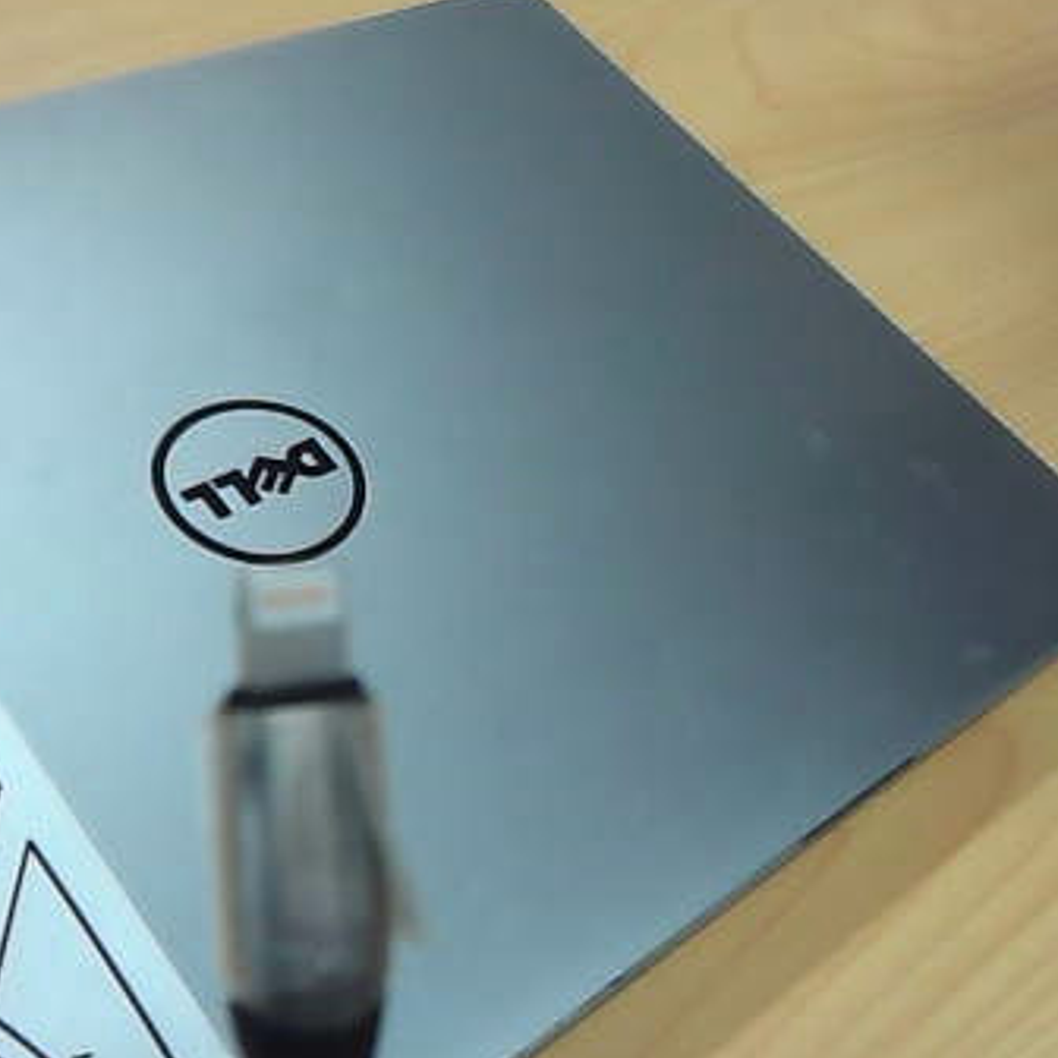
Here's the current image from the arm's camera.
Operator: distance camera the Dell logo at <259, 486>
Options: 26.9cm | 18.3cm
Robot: 26.9cm
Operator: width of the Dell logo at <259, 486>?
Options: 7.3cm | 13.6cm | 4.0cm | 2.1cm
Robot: 4.0cm
